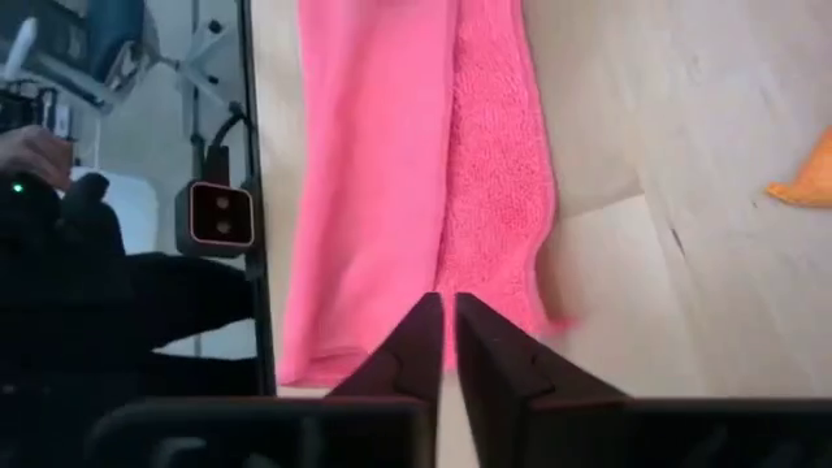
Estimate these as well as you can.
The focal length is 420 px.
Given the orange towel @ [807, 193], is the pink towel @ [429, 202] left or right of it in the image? left
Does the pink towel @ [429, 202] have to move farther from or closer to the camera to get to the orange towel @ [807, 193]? closer
